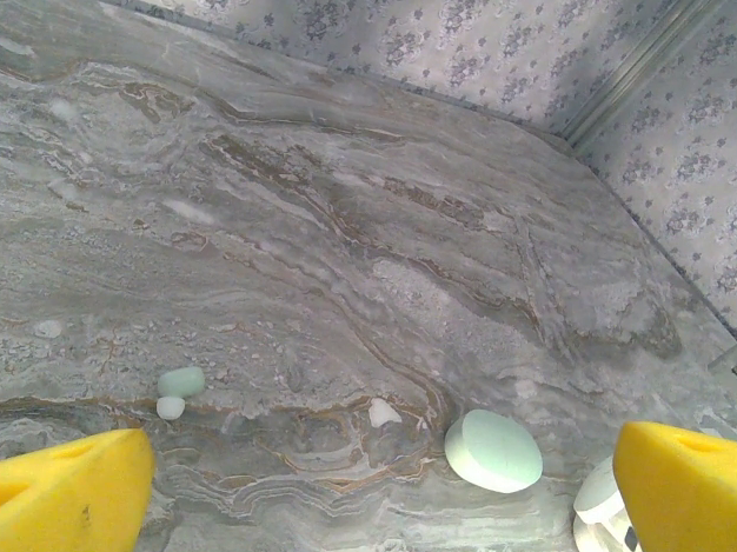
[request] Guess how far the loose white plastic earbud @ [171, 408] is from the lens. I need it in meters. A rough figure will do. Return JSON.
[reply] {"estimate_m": 0.21}
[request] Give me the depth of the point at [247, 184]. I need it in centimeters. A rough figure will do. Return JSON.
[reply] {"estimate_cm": 35}
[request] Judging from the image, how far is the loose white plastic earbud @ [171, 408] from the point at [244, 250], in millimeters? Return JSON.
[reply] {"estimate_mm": 122}
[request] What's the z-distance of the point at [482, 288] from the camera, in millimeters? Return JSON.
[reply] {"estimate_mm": 405}
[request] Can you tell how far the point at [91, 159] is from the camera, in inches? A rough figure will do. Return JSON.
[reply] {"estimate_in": 12}
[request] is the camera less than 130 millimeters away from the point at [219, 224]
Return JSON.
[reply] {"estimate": false}
